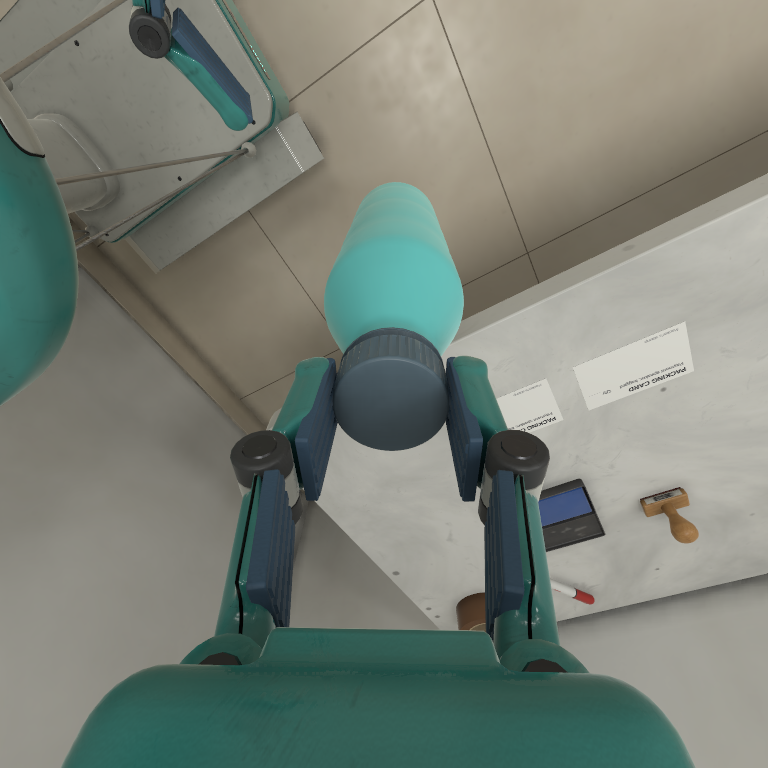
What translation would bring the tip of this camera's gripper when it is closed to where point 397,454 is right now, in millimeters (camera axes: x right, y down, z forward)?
(17, 94, 450)

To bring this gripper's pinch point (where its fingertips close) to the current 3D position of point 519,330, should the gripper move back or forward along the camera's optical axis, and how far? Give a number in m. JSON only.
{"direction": "forward", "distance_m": 0.336}

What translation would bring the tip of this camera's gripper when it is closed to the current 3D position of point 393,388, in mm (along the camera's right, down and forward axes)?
(1, -7, -4)

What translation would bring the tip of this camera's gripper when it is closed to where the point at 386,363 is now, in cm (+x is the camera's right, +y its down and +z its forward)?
(-0.1, -1.5, -0.9)

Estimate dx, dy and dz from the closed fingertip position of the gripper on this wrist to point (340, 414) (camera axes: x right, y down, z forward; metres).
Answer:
(-0.017, 0.002, 0.002)

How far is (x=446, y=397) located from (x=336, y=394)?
3.6 centimetres

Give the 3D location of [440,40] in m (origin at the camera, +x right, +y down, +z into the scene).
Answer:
(0.125, -0.760, 0.896)

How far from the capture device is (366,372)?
12.9cm

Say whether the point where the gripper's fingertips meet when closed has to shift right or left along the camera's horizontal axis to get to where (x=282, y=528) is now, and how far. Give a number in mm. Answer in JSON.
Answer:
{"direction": "left", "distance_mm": 25}

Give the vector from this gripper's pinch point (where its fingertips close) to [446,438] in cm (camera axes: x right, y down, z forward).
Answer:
(8.5, 6.8, 43.1)

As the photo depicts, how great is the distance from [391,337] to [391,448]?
0.040 meters

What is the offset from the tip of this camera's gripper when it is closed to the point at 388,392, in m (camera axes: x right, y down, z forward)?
(-0.001, -0.006, -0.003)

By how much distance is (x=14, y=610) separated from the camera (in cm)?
69.8

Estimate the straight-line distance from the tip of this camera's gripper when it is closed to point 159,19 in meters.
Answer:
0.186

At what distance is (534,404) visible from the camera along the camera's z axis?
53.0 cm

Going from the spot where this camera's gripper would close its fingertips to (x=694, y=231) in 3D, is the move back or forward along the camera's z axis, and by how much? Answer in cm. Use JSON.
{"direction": "forward", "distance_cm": 27.1}

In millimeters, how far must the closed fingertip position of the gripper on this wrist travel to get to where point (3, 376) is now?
435

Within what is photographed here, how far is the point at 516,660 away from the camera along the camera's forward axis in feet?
0.200

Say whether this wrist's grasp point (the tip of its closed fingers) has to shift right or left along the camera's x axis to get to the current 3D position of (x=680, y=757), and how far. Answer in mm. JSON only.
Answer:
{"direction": "right", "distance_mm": 29}

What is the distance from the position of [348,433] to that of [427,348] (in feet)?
0.133
